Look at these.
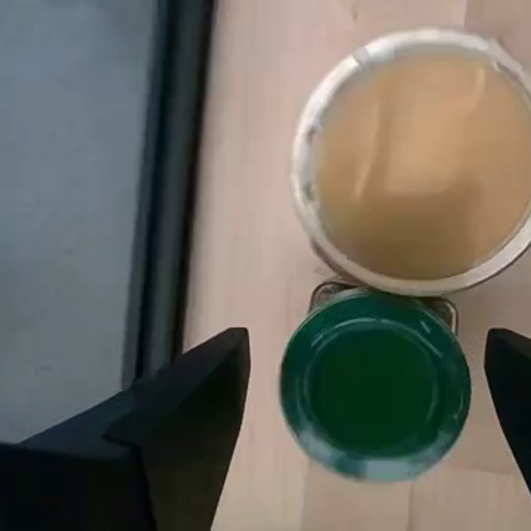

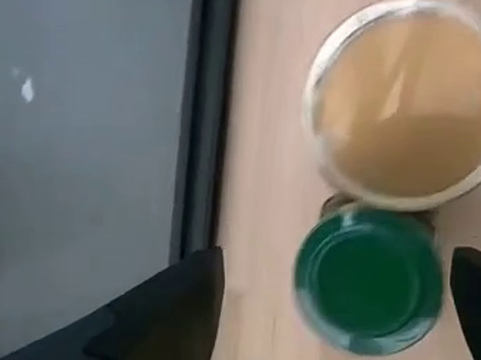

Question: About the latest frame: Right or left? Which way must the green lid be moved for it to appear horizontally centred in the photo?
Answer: left

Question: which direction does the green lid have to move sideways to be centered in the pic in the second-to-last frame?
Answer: left

